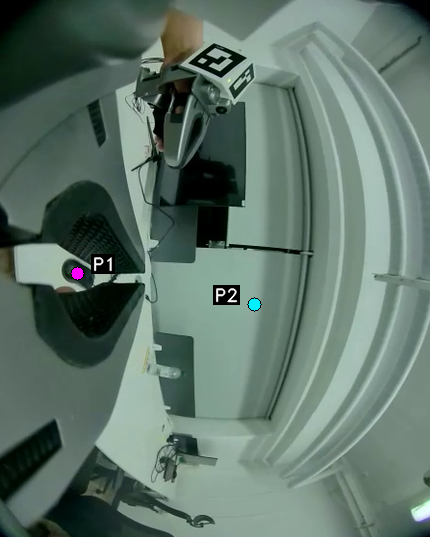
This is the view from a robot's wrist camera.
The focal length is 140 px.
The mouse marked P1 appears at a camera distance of 30.0cm.
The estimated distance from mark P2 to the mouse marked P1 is 100.2cm.
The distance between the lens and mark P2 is 102.2cm.
